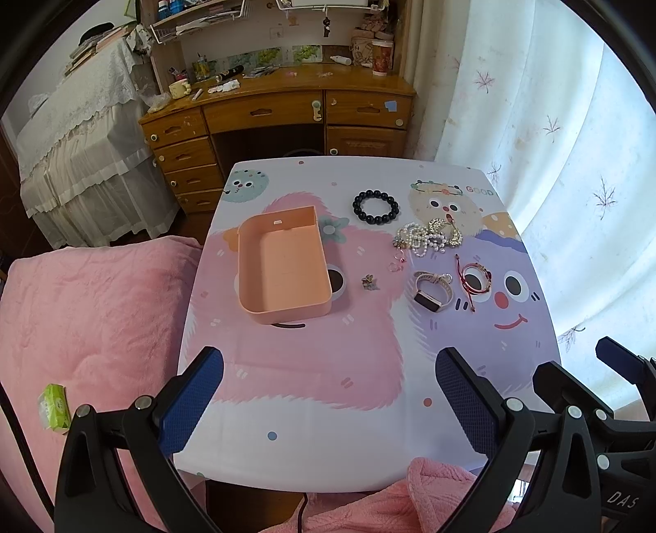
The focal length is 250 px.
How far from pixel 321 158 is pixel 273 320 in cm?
41.9

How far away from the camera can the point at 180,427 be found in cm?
6.6

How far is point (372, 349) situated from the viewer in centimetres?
34.3

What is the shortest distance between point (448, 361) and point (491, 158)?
0.669m

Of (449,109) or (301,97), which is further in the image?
(301,97)

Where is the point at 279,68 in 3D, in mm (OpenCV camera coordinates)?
(-233, -1028, 905)

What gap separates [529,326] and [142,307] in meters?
0.863

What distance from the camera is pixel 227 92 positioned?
0.741 m

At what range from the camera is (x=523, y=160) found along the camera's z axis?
14.86 inches

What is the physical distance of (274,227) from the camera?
0.438 m

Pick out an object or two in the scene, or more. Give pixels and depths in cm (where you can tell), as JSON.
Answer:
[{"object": "red cord bracelet", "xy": [474, 279]}, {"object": "black bead bracelet", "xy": [375, 207]}, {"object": "peach plastic tray", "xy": [283, 265], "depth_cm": 41.2}, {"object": "table", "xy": [328, 443], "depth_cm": 27.8}, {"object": "beige-strapped watch band", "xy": [433, 287]}]

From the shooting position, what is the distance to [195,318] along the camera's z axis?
0.368 metres

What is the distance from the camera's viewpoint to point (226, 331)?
358 mm

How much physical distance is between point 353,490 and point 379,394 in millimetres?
143

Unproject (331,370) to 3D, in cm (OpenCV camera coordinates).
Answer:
(0.7, 12.5, 32.9)

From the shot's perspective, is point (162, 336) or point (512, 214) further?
point (162, 336)

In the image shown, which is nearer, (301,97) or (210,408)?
(210,408)

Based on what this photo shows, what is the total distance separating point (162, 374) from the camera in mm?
481
